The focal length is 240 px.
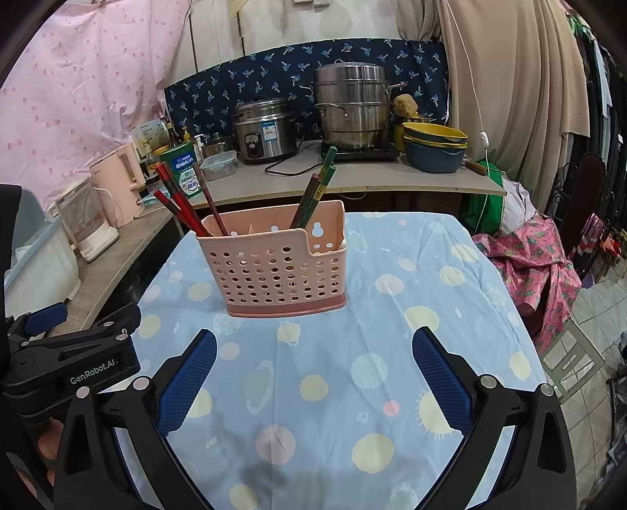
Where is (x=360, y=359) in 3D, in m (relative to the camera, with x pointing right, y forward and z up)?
(0.057, 0.287, -0.120)

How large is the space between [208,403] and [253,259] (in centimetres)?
19.4

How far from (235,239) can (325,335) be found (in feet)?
0.57

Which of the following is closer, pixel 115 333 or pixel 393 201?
pixel 115 333

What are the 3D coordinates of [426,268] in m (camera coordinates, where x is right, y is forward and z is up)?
(0.199, 0.403, -0.008)

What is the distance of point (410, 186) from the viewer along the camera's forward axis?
0.63 m

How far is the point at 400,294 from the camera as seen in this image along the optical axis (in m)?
0.36

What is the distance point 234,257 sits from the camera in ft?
0.94

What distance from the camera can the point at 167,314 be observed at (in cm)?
36.1

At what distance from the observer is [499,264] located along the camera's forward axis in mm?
694

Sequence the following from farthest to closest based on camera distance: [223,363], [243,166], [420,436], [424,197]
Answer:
[243,166] → [424,197] → [223,363] → [420,436]

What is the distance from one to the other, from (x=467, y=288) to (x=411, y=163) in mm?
570

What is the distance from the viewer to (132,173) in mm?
575

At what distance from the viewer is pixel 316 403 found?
0.25 meters

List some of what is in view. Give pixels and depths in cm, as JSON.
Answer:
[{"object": "pink perforated utensil holder", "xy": [280, 271], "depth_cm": 30.2}, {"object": "rice cooker", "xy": [267, 130], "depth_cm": 81.0}, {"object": "steel steamer pot", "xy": [353, 106], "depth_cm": 66.3}, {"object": "back counter", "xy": [353, 177], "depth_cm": 70.0}, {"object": "blue dotted tablecloth", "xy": [392, 334], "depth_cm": 30.9}]

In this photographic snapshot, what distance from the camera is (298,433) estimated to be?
22.1cm

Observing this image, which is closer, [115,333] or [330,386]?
[115,333]

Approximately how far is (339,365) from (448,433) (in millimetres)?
163
